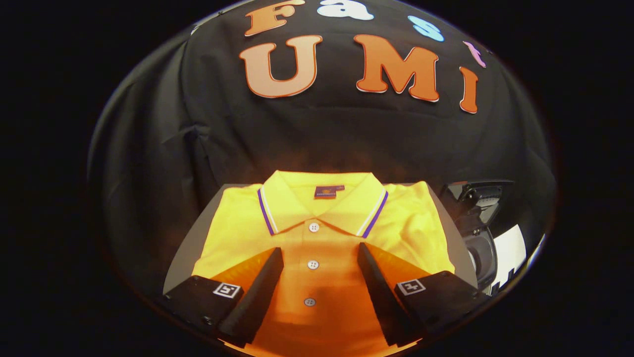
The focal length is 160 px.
Estimate how far from the lens point x=216, y=132 is. Reply in plain English.
Answer: I'd estimate 559mm.
Please estimate how far point x=226, y=127 lies from point x=216, y=132. Reply in plain English.
Answer: It's about 49mm.
For this image, is the camera closer to point x=374, y=118 or not, when compared with point x=330, y=87?
Answer: no
Which of point x=226, y=127 and point x=191, y=129 is at the greater distance from the camera? Reply in plain English.
Answer: Point x=226, y=127 is further.
Along the viewing direction, how far away is point x=300, y=171? Reply in plain English.
Answer: Somewhere near 747mm.
What's the range from the camera to point x=444, y=119? Reply in plain English.
Answer: The depth is 532mm.
Give me the direct distance from point x=374, y=118 to point x=300, y=171. Reply in plain English.
Answer: About 430mm, straight-line.
